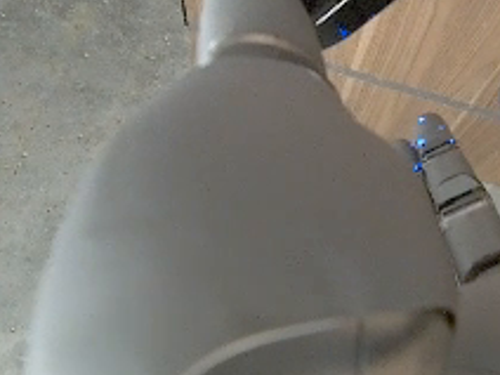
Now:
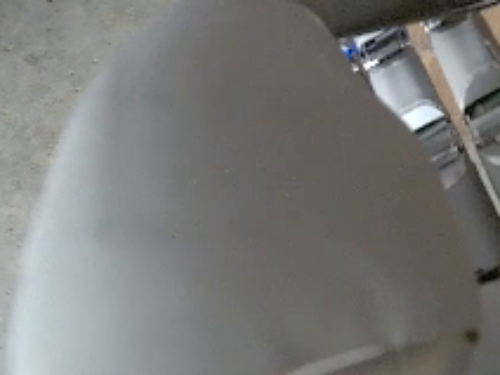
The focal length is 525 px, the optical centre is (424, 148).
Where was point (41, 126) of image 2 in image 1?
out of view
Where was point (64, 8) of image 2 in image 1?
out of view
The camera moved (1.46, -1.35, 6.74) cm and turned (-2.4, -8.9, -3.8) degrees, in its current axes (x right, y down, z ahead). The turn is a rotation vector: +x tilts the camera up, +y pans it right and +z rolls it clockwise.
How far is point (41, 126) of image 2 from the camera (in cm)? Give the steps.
In image 1: out of view, so can't triangulate
Depth ≈ 81.3 cm
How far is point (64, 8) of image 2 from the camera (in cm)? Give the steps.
In image 1: out of view, so can't triangulate
Depth ≈ 87.1 cm
